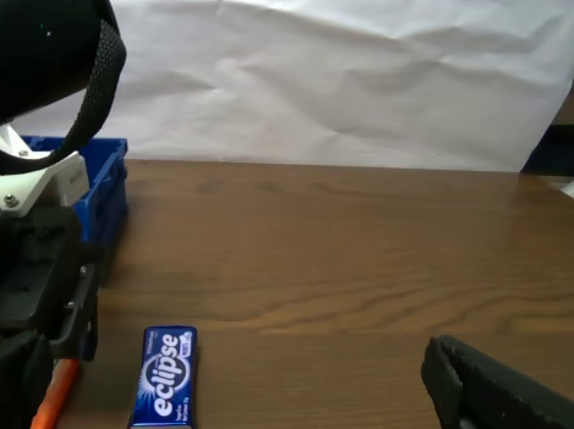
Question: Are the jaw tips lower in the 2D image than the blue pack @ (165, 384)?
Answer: No.

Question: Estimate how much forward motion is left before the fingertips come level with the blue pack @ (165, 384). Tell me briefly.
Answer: Around 99 millimeters forward.

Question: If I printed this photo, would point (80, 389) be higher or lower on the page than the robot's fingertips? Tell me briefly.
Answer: In the photo, point (80, 389) appears lower than the robot's fingertips.

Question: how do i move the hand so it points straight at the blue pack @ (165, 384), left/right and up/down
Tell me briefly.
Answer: Correction is 50 millimeters left and 144 millimeters down.

